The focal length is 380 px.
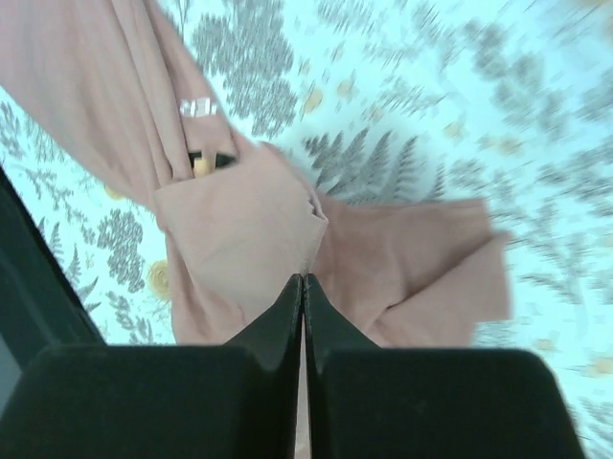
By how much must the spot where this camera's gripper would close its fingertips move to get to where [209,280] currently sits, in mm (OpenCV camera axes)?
(-70, 15, 128)

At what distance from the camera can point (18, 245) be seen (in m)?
0.41

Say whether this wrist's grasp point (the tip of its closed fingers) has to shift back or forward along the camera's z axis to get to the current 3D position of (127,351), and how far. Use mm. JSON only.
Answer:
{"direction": "back", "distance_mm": 116}

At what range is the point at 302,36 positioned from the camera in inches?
11.69

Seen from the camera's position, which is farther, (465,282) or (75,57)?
(75,57)

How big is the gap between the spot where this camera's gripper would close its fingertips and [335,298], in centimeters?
15.5

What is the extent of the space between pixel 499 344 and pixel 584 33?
0.23m

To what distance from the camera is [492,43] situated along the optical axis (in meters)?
0.26

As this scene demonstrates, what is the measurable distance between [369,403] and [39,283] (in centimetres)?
48.9

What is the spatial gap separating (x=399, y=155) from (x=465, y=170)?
0.162 feet

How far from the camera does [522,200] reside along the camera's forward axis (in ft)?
0.89

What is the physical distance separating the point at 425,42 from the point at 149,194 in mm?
264

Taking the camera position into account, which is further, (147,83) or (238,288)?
(147,83)

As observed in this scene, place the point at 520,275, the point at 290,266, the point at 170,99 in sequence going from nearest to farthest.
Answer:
the point at 290,266
the point at 520,275
the point at 170,99

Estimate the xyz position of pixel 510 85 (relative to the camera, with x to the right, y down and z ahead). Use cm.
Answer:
(14.4, -10.5, 26.3)

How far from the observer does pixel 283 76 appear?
1.004 feet

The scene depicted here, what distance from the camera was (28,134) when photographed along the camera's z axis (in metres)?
0.39

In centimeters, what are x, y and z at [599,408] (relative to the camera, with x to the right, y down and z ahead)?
(22.0, 13.2, 28.0)

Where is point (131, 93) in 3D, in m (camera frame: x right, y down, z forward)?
(-0.162, -0.130, 0.345)

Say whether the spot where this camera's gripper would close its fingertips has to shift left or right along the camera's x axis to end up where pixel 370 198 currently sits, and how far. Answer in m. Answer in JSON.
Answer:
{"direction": "right", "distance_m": 0.052}

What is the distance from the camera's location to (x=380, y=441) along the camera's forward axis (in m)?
0.03

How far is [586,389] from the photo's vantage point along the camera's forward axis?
280 mm

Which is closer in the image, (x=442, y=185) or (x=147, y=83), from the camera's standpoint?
(x=442, y=185)

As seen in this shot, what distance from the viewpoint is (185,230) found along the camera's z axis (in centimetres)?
27.8

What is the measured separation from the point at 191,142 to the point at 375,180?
0.17 metres

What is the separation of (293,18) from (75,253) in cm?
31.8

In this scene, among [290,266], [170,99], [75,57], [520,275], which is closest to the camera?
[290,266]
